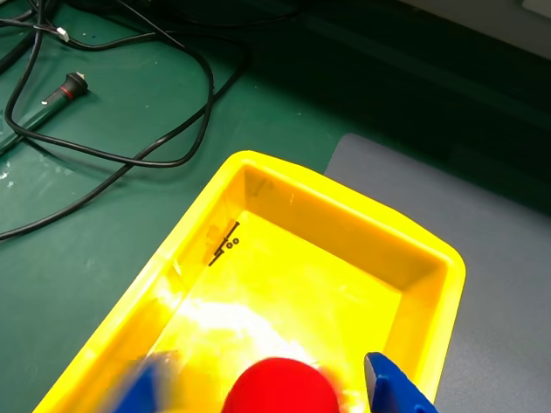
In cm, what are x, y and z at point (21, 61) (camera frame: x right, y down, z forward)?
(-25.2, -14.4, 29.6)

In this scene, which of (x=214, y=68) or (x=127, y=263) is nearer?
(x=127, y=263)

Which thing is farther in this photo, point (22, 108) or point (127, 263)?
point (22, 108)

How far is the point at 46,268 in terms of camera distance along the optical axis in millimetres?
208

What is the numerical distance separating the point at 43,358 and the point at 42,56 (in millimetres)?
296

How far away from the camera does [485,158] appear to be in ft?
0.94

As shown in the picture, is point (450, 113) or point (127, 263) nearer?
point (127, 263)

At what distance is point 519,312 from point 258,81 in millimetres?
302

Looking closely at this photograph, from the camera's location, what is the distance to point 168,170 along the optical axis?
9.97 inches

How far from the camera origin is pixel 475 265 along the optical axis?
23.3 cm

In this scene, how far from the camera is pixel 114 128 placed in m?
0.27

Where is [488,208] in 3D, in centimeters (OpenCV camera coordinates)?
(18.1, 0.2, 25.9)

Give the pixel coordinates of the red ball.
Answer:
[280, 390]

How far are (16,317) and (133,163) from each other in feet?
0.42

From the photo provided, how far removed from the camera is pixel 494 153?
0.29m

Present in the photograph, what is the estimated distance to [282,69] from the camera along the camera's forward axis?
0.33m

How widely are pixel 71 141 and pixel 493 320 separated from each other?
0.36 metres

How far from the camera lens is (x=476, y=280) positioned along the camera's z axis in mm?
227
